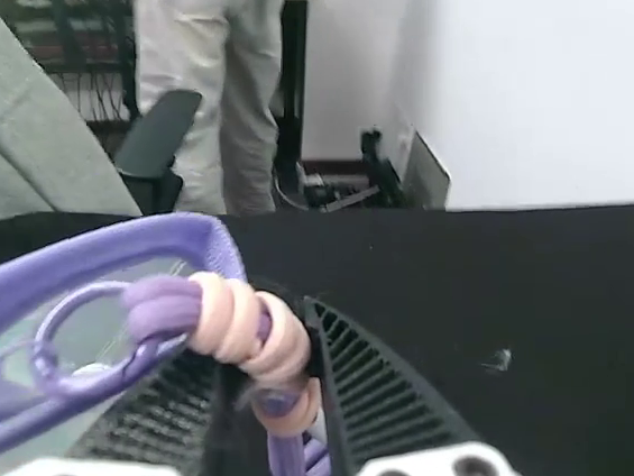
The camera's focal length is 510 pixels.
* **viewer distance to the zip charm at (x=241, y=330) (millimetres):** 107
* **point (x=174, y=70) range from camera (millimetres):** 899
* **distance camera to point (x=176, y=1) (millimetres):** 840
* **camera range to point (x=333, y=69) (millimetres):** 1688
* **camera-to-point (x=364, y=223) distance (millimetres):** 419
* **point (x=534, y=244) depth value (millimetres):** 400
